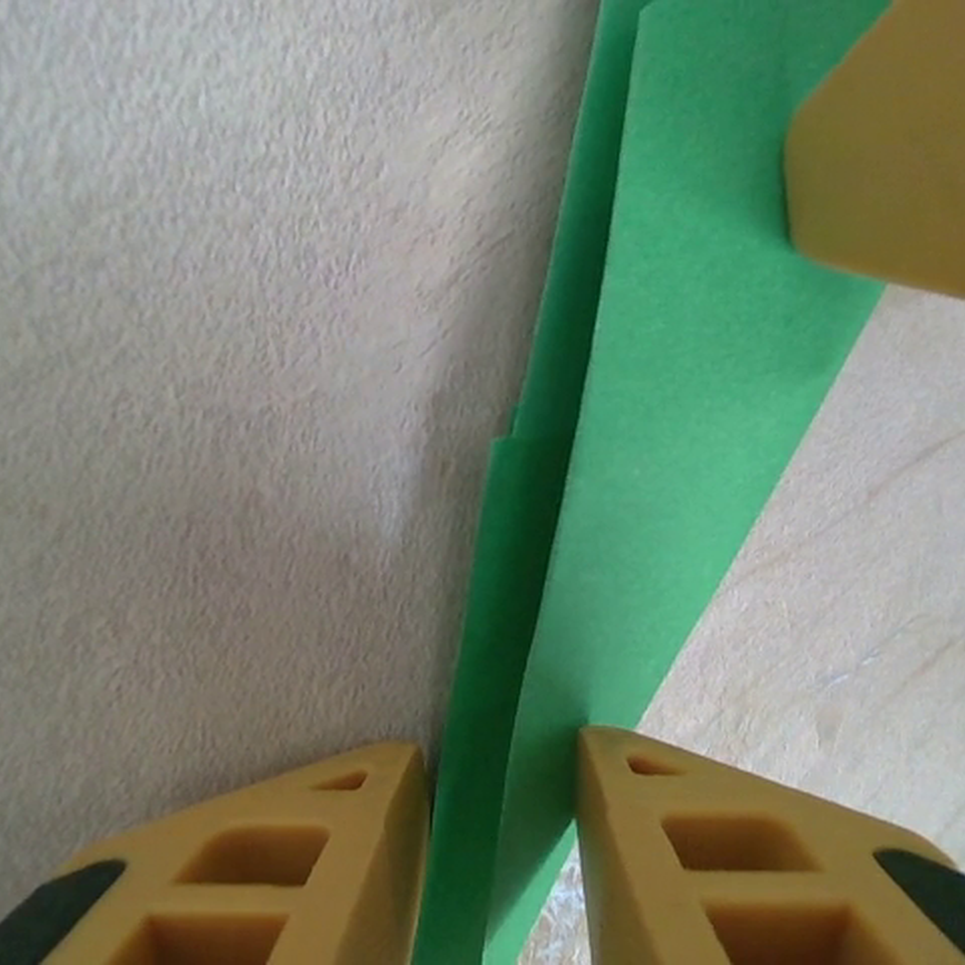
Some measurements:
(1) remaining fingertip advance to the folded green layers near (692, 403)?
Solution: About 16 millimeters along the axis.
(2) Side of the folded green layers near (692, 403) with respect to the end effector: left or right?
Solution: Right.
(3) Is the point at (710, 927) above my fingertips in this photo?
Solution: No.
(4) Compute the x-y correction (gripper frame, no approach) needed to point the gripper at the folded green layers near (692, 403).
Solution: You'd move 23 millimeters right and 40 millimeters up.
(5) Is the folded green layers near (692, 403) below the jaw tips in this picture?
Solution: No.
